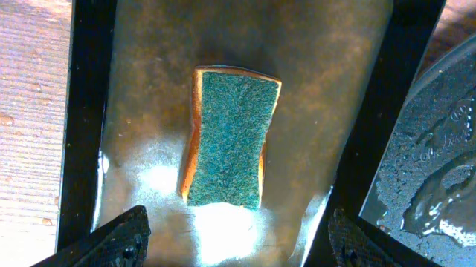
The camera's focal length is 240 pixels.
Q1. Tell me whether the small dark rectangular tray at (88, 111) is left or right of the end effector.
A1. Left.

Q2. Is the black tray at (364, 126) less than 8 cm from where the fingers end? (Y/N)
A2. N.

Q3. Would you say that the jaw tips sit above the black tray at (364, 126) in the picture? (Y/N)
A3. N.

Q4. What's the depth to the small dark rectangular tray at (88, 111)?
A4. 14.9 cm.

